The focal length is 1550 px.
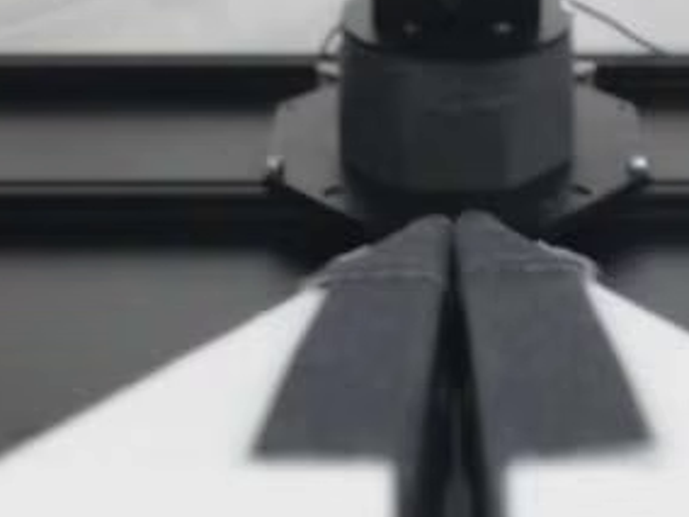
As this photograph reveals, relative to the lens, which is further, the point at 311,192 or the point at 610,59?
the point at 610,59

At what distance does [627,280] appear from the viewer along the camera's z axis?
2.325 feet

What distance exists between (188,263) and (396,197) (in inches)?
4.07

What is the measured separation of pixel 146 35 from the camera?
3.067 feet

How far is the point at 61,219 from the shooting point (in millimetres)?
768

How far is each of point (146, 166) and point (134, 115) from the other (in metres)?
0.06

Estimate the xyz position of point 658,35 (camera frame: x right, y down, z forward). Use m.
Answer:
(0.193, -0.138, 0.939)

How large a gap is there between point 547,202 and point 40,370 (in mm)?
241

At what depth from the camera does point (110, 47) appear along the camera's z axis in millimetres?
937

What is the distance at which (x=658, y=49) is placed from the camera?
0.94m

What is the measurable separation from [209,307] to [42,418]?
0.325 ft

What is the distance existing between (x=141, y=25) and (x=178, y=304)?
27.7 centimetres

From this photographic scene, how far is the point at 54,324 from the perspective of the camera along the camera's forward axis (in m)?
0.70

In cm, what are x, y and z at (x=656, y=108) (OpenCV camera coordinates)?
(17.7, -8.6, 87.0)

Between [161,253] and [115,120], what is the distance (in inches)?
5.36

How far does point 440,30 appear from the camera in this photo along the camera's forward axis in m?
0.69

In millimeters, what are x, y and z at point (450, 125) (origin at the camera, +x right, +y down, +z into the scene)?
(48, -61, 704)

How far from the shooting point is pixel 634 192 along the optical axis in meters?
0.75

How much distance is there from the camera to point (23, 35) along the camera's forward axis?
928mm
